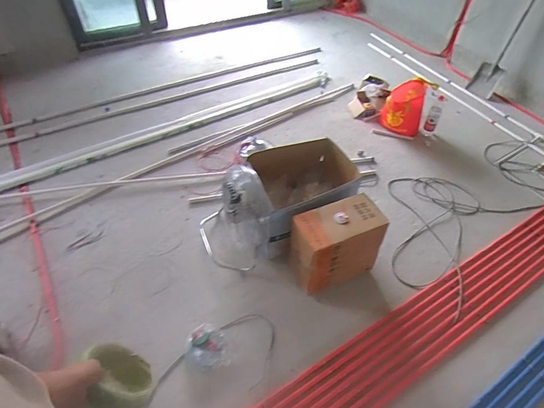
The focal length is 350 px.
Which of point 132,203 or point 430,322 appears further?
point 132,203

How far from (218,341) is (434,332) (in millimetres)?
1011

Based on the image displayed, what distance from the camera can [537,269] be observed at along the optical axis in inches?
73.19

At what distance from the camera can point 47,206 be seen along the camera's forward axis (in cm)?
212.7

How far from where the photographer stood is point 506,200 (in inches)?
84.58

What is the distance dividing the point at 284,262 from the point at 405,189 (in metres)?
0.966

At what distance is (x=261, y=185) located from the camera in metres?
1.737

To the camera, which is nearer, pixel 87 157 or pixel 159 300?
pixel 159 300

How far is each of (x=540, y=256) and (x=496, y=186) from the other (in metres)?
0.531

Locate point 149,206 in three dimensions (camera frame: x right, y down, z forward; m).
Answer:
(-0.723, 0.017, 2.137)

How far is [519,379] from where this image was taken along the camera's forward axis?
1503 mm

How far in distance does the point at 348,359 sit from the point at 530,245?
129.9cm

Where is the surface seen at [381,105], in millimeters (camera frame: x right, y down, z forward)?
(862, -772, 2723)

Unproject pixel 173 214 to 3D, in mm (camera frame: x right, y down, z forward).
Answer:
(-576, 63, 2106)

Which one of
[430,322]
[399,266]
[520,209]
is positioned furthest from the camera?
[520,209]

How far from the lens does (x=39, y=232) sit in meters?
2.065

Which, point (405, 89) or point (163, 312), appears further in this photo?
point (405, 89)

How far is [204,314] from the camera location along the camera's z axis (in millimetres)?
1728

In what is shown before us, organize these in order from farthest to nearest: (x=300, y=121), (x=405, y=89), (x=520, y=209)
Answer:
(x=300, y=121), (x=405, y=89), (x=520, y=209)

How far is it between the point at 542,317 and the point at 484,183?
0.908 metres

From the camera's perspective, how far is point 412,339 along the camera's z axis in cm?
159.3

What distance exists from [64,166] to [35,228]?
455 millimetres

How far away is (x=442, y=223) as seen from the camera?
6.736 feet
